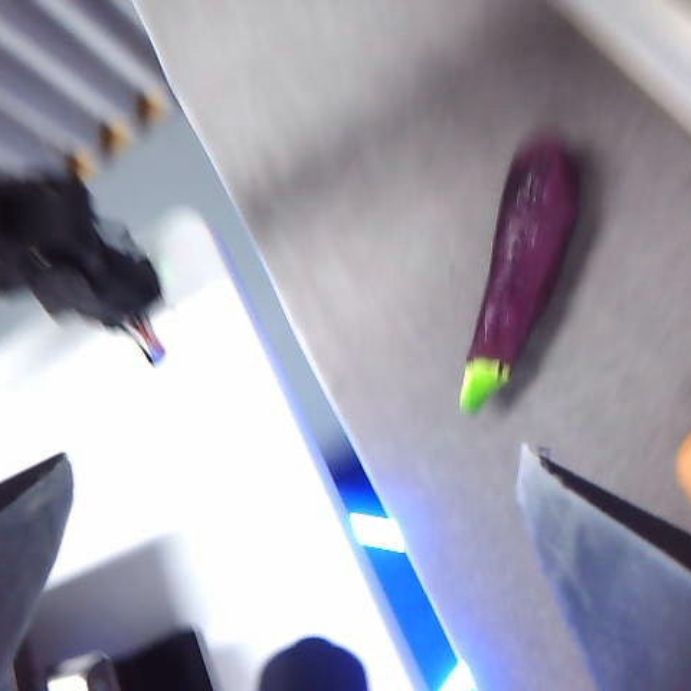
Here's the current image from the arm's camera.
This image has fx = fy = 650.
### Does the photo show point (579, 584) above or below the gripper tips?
In the photo, point (579, 584) is below the gripper tips.

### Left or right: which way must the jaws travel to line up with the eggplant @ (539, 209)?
Pretty sure it's right.

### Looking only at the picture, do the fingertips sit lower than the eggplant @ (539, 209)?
Yes.

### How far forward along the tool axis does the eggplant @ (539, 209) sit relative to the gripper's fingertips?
25.4 centimetres.

